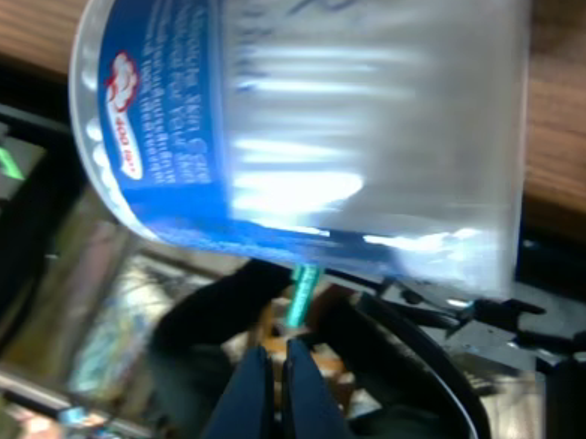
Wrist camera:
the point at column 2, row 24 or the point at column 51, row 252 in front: the point at column 2, row 24
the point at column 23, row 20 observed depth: 17 cm
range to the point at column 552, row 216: 18 cm
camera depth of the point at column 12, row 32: 18 cm
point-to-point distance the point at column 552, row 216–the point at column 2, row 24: 22 cm
